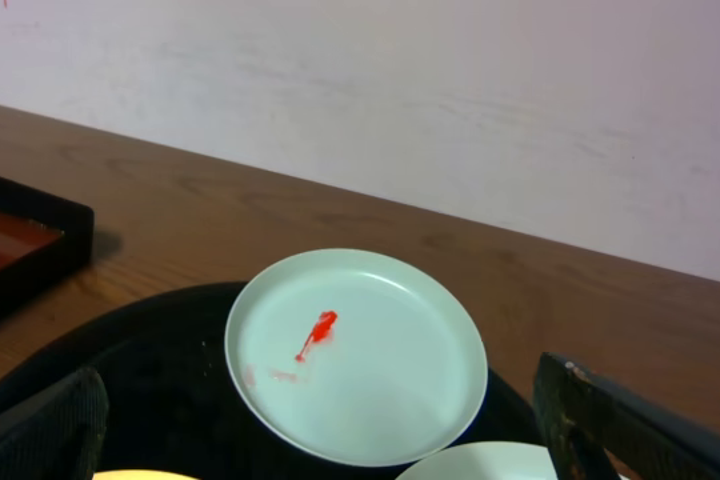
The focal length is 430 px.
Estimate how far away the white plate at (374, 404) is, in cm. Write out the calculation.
Physical span ≈ 18.0 cm
Edge pixels: (229, 315), (481, 399)
Apparent span = sqrt((481 - 229)^2 + (399 - 315)^2) = 266 px
Depth = focal length * physical span / apparent span = 430 * 18.0 / 266 = 29.1 cm
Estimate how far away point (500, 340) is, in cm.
38.3
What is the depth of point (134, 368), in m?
0.29
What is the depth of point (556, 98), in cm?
51.6
